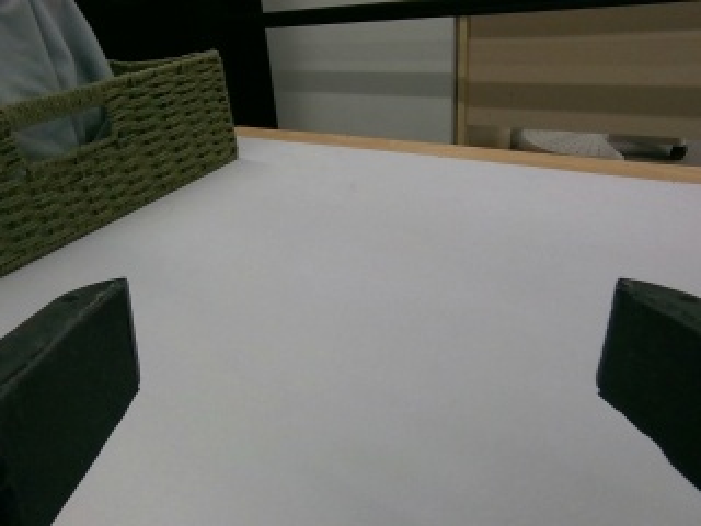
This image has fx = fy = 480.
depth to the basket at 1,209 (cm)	35.1
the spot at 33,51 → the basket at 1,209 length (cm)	13.1
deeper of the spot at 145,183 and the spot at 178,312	spot at 145,183
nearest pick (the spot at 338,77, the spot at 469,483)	spot at 469,483
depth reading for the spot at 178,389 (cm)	24.0
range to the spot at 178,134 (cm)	47.6
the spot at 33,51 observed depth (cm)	36.7
